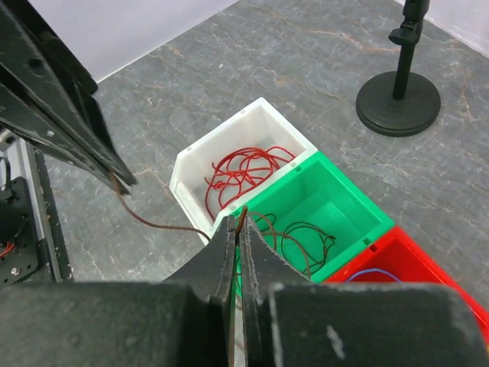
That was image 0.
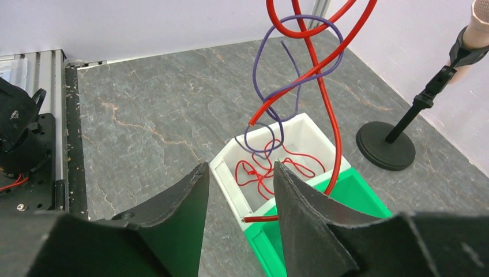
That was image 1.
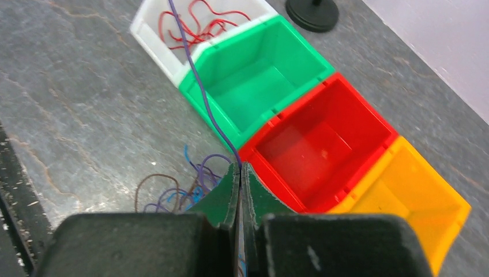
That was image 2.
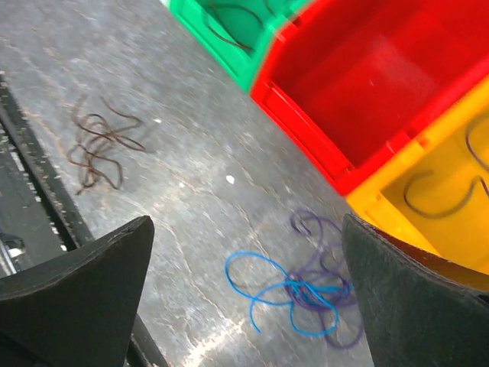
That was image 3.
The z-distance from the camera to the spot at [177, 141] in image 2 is 34 cm.
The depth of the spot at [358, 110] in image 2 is 34 cm.
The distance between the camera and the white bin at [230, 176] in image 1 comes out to 38 cm.
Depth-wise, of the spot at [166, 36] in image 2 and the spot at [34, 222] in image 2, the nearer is the spot at [34, 222] in image 2.
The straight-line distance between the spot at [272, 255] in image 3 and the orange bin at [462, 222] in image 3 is 16 cm.
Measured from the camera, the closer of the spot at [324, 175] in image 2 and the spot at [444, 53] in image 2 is the spot at [324, 175] in image 2.
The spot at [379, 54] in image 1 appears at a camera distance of 65 cm.
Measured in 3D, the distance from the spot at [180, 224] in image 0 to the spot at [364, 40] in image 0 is 44 cm.
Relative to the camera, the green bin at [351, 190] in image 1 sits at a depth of 38 cm.
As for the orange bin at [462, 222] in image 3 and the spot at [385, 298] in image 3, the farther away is the orange bin at [462, 222] in image 3.
